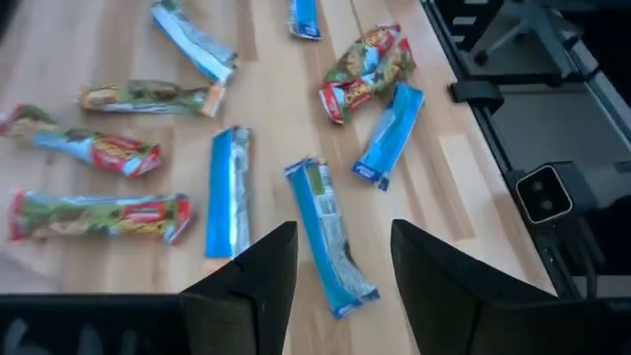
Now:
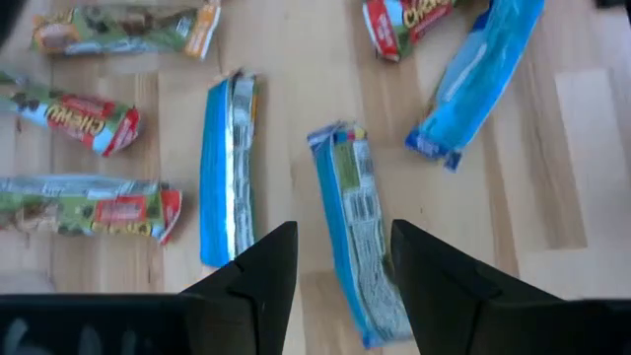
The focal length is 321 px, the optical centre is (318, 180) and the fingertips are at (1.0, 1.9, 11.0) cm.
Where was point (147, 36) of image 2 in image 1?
[173, 101]
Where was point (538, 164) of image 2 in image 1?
[437, 187]
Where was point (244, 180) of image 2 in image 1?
[243, 191]
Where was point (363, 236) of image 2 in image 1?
[329, 225]
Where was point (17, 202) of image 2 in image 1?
[52, 208]
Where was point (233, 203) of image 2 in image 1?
[235, 206]
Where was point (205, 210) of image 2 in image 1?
[213, 212]
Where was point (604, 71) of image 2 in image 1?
[464, 136]
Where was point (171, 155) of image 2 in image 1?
[180, 181]
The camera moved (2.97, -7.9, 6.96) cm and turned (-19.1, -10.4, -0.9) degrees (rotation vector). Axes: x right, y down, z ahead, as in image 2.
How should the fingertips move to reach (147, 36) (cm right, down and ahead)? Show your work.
Match in image 1: (173, 101)
Lens distortion: small
With the camera's turn undone = (173, 101) rotated by (19.1, 10.4, 0.9) degrees = (225, -20)
Disparity in x = 225 - 147 = 78 px
Pixels from centre = 225 - 318 = -93 px
Depth = (focal length · move right - pixels from centre · move ahead) / disparity = (321 · 2.97 - (-93) · 6.96) / 78 = (953.37 - (-647.28)) / 78 = 1600.65 / 78 = 20.5 cm
Right of the camera ≈ -11.1 cm
Down from the camera ≈ -9.3 cm
From the fingertips = (right, down, depth) - fingertips = (-11.1, -9.3, 20.5) - (1.0, 1.9, 11.0) = (-12.1, -11.2, 9.5) cm
Between the fingers? no
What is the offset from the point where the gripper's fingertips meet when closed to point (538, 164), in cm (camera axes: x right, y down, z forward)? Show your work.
Match in image 1: (437, 187)
Lens distortion: small
With the camera's turn undone = (437, 187) rotated by (19.1, 10.4, 0.9) degrees = (519, 74)
Disparity in y = 74 - 164 = -90 px
Pixels from centre = 74 - 180 = -106 px
Depth = (focal length · move down - pixels from centre · move ahead) / disparity = (321 · (-7.9) - (-106) · 6.96) / (-90) = (-2535.9 - (-737.76)) / (-90) = -1798.14 / (-90) = 20.0 cm
Right of the camera ≈ 14.0 cm
Down from the camera ≈ -1.0 cm
From the fingertips = (right, down, depth) - fingertips = (14.0, -1.0, 20.0) - (1.0, 1.9, 11.0) = (13.0, -2.9, 9.0) cm
Between the fingers? no
